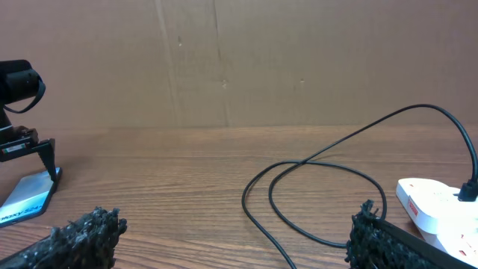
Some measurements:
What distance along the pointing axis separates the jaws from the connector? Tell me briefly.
13.7 cm along the approach axis.

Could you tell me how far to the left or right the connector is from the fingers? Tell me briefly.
Roughly 24.6 cm to the right.

